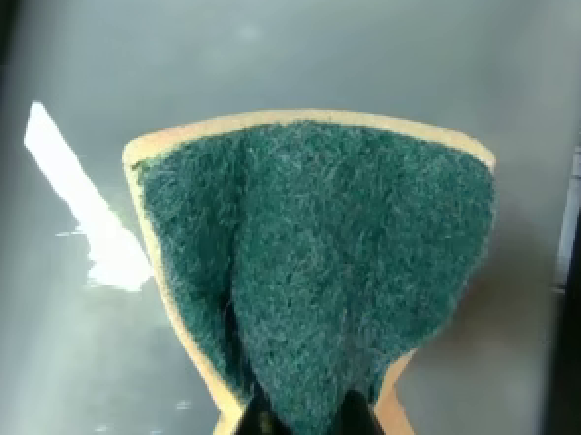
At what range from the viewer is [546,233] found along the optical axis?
0.178m

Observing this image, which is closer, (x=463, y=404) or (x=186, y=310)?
(x=186, y=310)

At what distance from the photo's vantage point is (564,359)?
17.3 cm

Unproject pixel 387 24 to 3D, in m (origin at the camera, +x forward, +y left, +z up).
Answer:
(0.184, -0.028, 0.056)

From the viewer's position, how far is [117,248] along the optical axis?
7.30 inches

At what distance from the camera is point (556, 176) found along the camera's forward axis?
0.179 metres

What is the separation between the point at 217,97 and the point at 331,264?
0.109 m

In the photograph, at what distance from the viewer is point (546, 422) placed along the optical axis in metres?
0.174

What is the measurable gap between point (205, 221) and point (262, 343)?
1.9 centimetres

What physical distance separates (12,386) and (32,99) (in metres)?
0.083

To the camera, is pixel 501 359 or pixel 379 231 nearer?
pixel 379 231

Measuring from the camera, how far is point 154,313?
0.184 meters

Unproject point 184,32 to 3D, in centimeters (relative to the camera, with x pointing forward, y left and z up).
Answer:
(18.7, 3.1, 5.4)

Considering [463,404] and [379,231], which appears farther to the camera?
[463,404]

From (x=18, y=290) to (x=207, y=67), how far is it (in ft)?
0.275

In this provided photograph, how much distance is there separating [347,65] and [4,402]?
0.449 ft

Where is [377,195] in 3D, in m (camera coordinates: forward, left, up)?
(0.090, -0.012, 0.003)

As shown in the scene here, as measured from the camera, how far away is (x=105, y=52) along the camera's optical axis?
0.617 ft

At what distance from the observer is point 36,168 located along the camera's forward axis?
18.7 cm

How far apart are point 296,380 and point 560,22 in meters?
0.145

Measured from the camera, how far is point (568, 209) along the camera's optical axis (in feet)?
0.584
